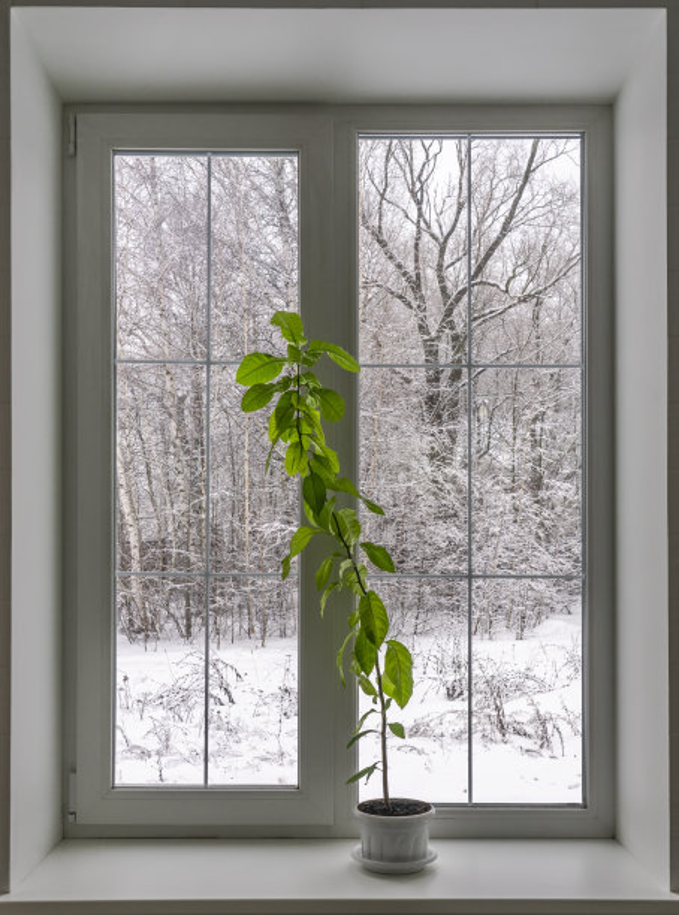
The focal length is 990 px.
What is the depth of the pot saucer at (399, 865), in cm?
184.0
